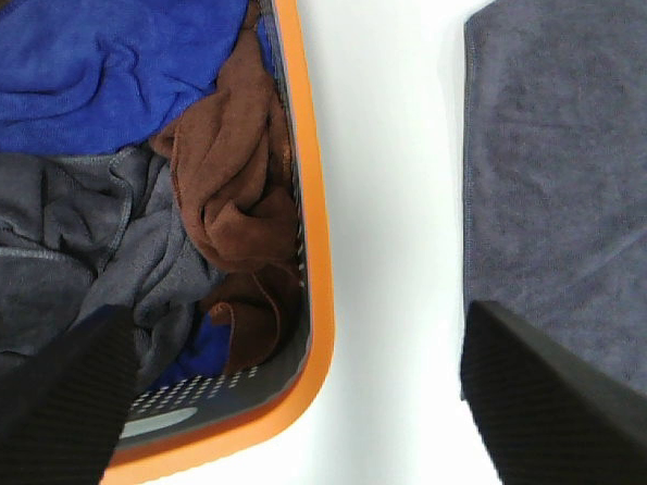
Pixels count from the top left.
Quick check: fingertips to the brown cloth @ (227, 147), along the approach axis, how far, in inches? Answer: 9.2
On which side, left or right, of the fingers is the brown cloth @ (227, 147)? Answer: left
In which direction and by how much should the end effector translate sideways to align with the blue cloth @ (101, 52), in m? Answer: 0.132 to the left
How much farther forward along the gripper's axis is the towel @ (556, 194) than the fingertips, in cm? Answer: 28.9
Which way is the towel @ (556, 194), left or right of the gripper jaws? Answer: right
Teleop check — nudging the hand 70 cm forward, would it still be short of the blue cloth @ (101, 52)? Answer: no
